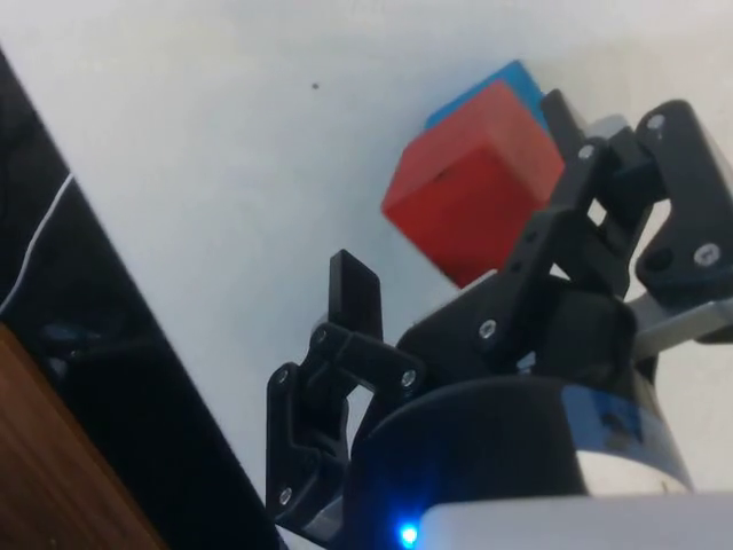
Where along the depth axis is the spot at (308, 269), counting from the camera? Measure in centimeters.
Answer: The spot at (308, 269) appears at a camera distance of 41.5 cm.
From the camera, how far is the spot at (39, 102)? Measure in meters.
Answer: The estimated depth of the spot at (39, 102) from the camera is 0.387 m.
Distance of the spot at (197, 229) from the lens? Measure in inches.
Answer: The spot at (197, 229) is at a depth of 16.4 in.
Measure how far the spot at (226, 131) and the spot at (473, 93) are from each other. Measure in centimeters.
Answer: The straight-line distance between the spot at (226, 131) and the spot at (473, 93) is 13.3 cm.
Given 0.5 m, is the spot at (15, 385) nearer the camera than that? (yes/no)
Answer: No.
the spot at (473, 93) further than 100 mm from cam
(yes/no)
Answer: Yes.
